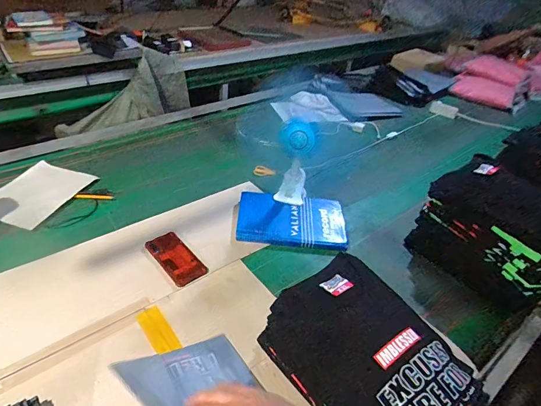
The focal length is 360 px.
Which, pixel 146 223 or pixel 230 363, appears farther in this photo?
pixel 146 223

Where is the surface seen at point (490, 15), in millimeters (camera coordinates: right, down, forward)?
(1229, -1054, 2140)

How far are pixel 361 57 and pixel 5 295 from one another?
186.7cm

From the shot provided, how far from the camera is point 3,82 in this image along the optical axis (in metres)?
1.557

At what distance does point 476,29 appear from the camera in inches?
91.35

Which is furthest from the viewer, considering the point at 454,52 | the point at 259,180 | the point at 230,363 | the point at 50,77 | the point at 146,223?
the point at 454,52

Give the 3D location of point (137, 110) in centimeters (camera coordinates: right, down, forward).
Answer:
(-68.2, -47.2, 179.8)

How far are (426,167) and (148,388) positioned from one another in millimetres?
848

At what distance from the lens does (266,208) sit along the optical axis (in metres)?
0.993

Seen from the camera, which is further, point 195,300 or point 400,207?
point 400,207

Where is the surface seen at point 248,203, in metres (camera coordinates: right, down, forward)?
(-0.062, 0.001, 1.001)

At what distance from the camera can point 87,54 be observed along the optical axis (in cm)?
161.5

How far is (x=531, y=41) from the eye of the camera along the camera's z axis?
1734 mm

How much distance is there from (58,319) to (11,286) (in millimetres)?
147

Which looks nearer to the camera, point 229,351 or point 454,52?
point 229,351

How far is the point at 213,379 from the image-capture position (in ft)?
1.998

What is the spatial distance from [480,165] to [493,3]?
5.873 feet

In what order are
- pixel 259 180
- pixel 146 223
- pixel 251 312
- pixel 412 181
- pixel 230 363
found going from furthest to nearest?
pixel 259 180 → pixel 412 181 → pixel 146 223 → pixel 251 312 → pixel 230 363

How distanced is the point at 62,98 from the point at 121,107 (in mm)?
271

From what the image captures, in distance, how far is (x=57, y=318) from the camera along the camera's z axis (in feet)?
2.281

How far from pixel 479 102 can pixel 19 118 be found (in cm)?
230.8

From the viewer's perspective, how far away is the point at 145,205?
0.983 meters

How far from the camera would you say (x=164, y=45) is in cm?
203.5
